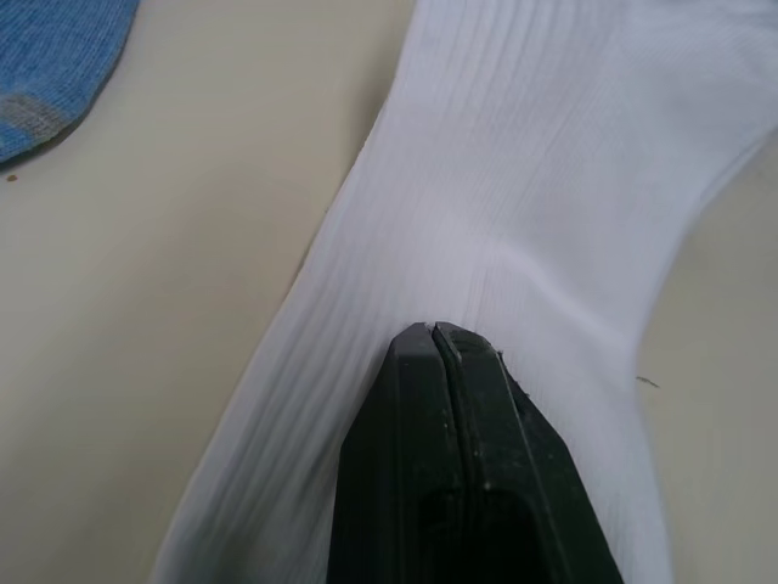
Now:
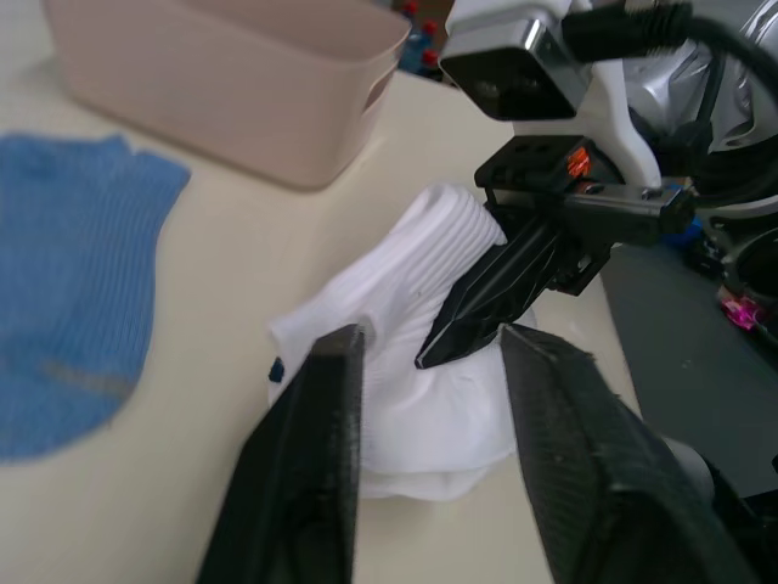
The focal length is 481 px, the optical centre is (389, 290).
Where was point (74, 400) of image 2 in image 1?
out of view
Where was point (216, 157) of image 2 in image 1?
out of view
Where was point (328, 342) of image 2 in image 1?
on the gripper
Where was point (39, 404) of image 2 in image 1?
out of view
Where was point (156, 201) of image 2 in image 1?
out of view
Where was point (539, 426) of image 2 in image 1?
on the gripper
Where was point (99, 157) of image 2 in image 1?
out of view
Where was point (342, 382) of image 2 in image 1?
on the gripper
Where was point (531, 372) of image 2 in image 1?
on the gripper
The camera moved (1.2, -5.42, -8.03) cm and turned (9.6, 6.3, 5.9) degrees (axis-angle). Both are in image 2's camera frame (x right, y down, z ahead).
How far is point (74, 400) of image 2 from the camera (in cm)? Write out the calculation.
Same point in image 1: out of view, so can't triangulate
Depth by eye ≈ 19.1 cm
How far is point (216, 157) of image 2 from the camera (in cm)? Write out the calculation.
Same point in image 1: out of view, so can't triangulate
Depth by eye ≈ 34.3 cm
